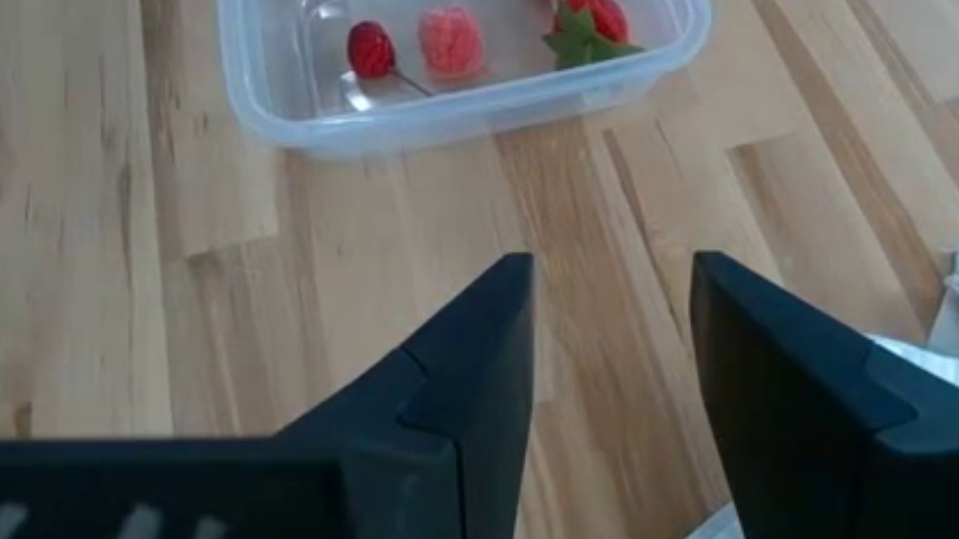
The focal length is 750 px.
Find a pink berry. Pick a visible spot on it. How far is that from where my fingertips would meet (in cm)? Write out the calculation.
Where the fingertips would meet: at (618, 287), depth ≈ 10.9 cm
Pink berry: at (455, 40), depth ≈ 30.9 cm
Forward = object depth - fingertip depth = 30.9 - 10.9 = 20.0 cm
Right of the fingertips ≈ -4.8 cm
Down from the fingertips ≈ -6.8 cm
Straight-line distance = √(forward² + right² + down²) = √(20.0² + (-4.8)² + (-6.8)²) = 21.7 cm
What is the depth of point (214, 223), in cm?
27.9
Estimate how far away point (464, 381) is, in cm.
6.7
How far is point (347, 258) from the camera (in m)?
0.277
